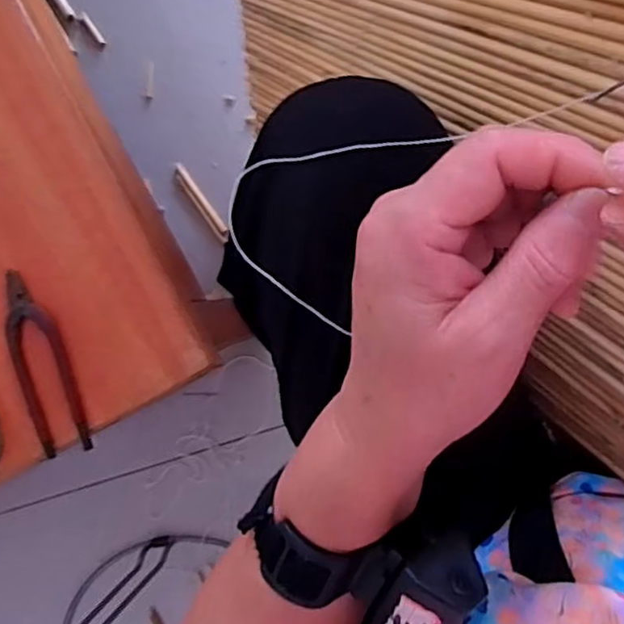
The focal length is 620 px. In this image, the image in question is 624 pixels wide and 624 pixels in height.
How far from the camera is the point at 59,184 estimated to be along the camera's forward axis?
0.54 meters

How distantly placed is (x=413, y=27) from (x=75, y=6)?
57.3 cm

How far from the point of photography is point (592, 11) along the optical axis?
9.07 inches

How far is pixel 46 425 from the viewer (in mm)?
556

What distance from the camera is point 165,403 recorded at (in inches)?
30.46

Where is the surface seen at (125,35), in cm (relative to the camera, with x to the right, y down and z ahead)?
(-21.0, -32.6, 77.8)

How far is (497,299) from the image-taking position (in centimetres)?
18.0

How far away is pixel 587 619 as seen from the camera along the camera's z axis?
275 millimetres

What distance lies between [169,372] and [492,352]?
0.38 m

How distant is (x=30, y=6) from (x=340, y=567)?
0.51 metres

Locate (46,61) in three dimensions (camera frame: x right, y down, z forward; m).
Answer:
(-0.205, -0.199, 0.535)

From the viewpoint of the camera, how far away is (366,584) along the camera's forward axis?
10.65 inches

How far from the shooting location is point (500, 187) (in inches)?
6.96

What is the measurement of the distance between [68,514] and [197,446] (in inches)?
8.40

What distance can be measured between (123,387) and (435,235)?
0.41 meters

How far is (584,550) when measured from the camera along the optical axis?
1.014ft

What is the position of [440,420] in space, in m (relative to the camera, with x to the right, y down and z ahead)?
(0.043, 0.035, 0.199)

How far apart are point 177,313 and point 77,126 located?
171 mm
